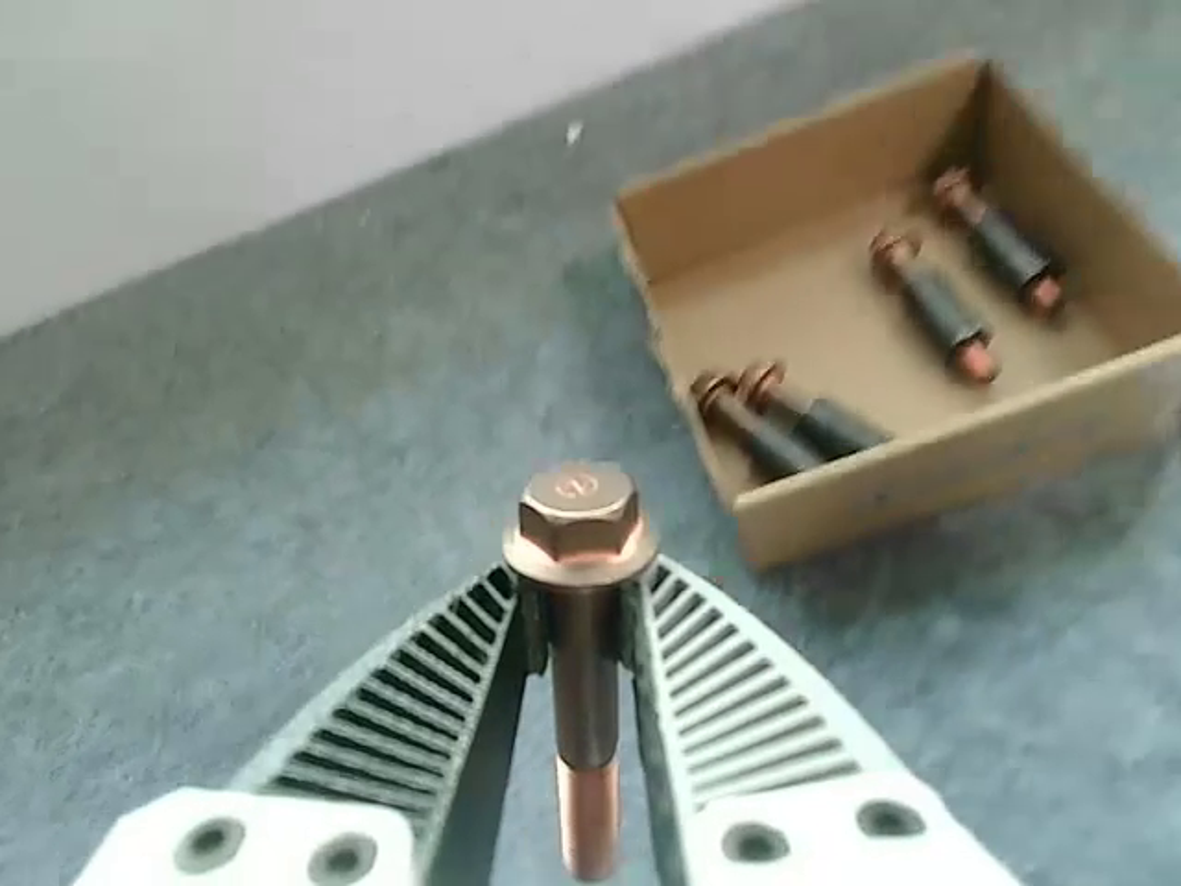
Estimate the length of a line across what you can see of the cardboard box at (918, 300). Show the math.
True span ~ 16.0 cm
Edges: (675, 396), (1133, 216)
Span in the image = sqrt((1133 - 675)**2 + (396 - 216)**2) = 492 px
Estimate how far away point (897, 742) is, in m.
0.25
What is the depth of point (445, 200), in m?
0.44
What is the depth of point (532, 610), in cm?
12.0
